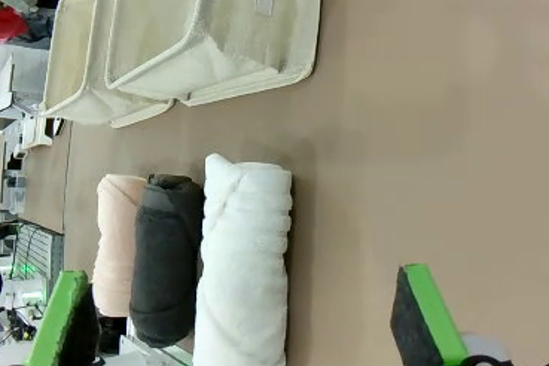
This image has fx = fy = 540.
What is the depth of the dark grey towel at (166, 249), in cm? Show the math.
True size ≈ 21.2 cm
Endpoints: (160, 347), (172, 175)
Size in the image = √((172 - 160)² + (347 - 175)²) = 172 px
Distance = focal length · true size / size in the image = 540 · 21.2 / 172 = 66.6 cm
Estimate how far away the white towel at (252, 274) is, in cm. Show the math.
True size ≈ 7.6 cm
Endpoints: (202, 272), (286, 276)
Size in the image = √((286 - 202)² + (276 - 272)²) = 84 px
Distance = focal length · true size / size in the image = 540 · 7.6 / 84 = 48.9 cm
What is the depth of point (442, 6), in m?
0.387
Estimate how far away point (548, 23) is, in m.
0.309
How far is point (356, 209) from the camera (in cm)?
44.0
